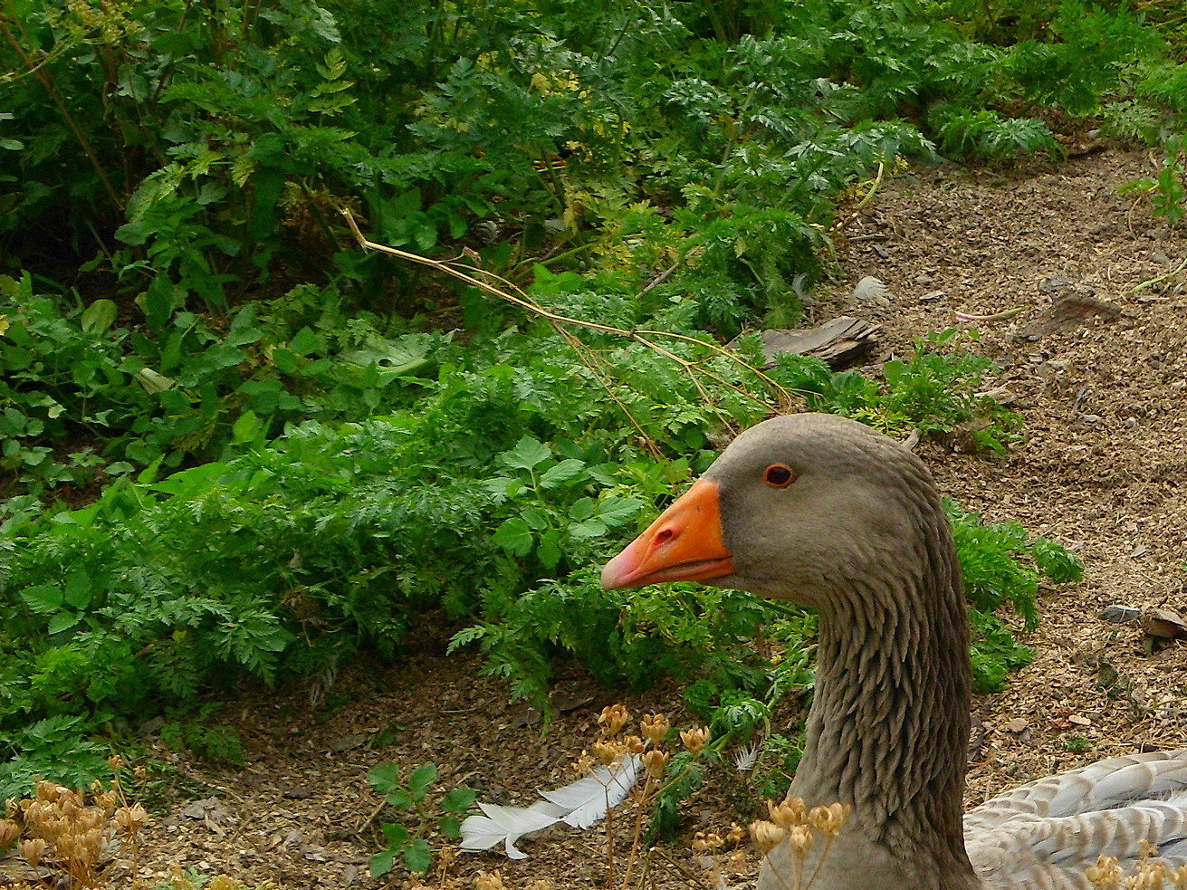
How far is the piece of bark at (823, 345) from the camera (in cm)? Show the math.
Endpoints: (764, 356), (871, 337)
True span ≈ 7.8 cm
Span in pixels = √((871 - 764)² + (356 - 337)²) = 109 px
Focal length ≈ 4580 px
Distance from the camera = focal length × true span / span in pixels = 4580 × 7.8 / 109 = 327.7 cm
